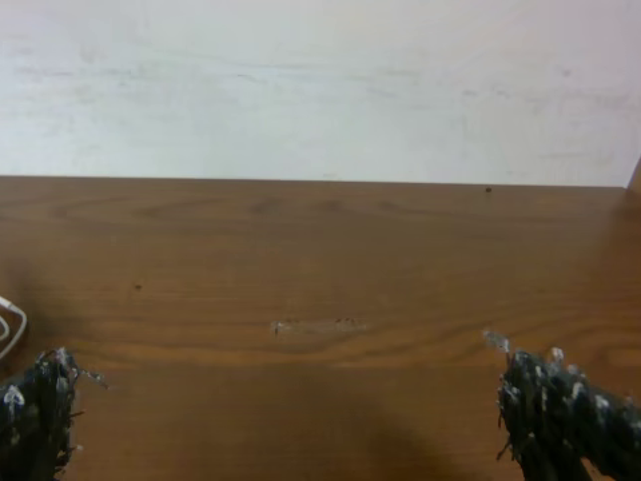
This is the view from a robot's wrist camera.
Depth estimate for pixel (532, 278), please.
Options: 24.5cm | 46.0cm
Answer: 46.0cm
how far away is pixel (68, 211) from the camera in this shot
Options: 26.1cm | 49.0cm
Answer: 49.0cm
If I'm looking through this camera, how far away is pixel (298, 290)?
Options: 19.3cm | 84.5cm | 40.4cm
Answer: 40.4cm
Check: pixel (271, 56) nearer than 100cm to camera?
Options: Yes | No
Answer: Yes
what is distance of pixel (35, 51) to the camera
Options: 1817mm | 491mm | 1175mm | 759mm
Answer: 491mm
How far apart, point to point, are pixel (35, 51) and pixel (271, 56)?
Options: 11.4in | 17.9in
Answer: 11.4in
